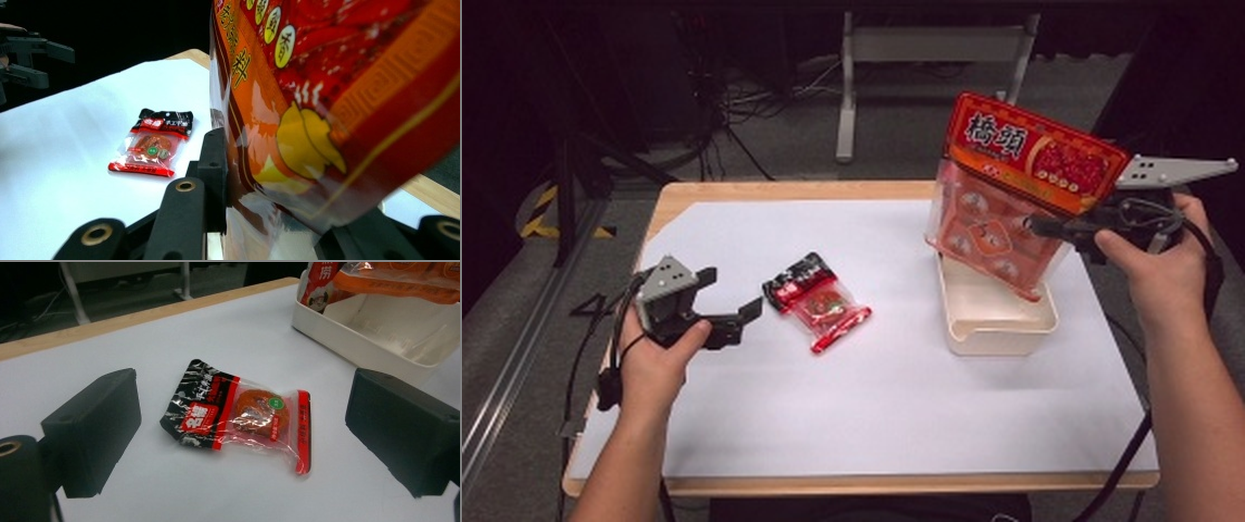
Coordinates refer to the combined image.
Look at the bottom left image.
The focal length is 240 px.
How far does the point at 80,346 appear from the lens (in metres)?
0.34

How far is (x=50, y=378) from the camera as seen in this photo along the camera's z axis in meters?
0.29

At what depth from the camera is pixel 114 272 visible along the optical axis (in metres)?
1.53

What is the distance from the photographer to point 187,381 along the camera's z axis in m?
0.29

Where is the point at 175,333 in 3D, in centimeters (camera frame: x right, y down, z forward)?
(-8.7, -9.3, 38.8)

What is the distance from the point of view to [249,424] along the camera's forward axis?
25.2 centimetres

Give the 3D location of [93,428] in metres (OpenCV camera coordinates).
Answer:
(-0.037, 0.010, 0.065)

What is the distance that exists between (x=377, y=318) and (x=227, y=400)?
1.118 feet

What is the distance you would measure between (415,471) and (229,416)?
19.9 cm

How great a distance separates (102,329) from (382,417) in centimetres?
41.7

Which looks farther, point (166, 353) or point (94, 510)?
point (166, 353)

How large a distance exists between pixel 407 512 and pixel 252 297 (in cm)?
44.9

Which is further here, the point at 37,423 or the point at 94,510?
the point at 37,423

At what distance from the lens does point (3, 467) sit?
50 millimetres

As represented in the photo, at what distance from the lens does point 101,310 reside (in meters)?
1.70

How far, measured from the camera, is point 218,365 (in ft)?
1.12

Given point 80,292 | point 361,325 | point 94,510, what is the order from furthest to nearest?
point 80,292
point 361,325
point 94,510
